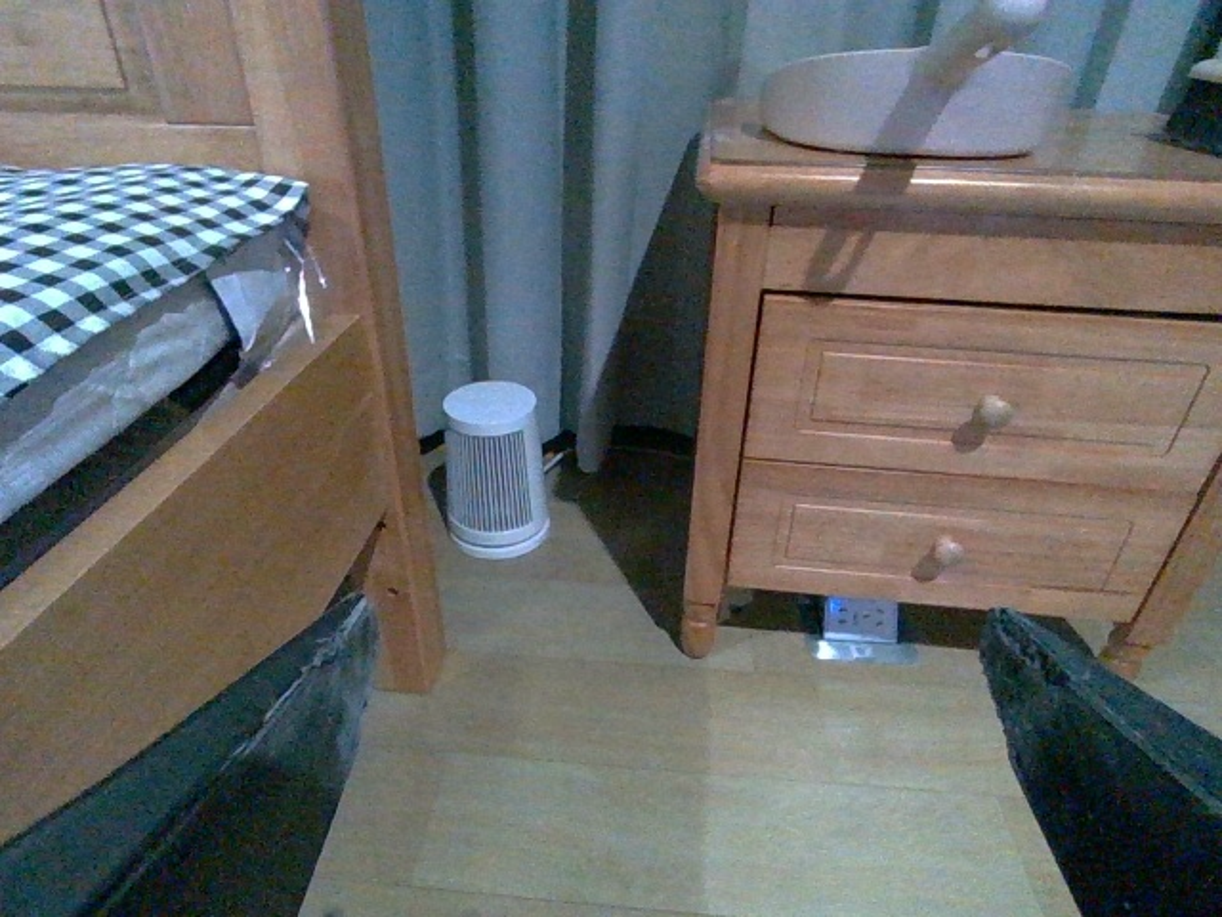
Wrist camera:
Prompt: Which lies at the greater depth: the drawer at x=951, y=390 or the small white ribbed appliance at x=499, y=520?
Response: small white ribbed appliance

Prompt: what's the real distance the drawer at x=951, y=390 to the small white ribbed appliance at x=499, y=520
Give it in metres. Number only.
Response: 0.549

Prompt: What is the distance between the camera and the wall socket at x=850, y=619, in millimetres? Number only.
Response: 820

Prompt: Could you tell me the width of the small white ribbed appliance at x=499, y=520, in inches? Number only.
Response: 4.5

